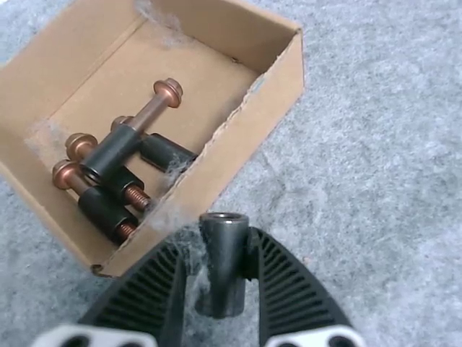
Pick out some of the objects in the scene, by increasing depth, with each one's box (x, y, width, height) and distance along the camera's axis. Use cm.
copper bolt: [52, 160, 84, 80]; 20.5 cm
copper bolt: [66, 133, 85, 79]; 21.2 cm
copper bolt: [126, 78, 57, 56]; 21.4 cm
cardboard box: [0, 0, 304, 276]; 22.9 cm

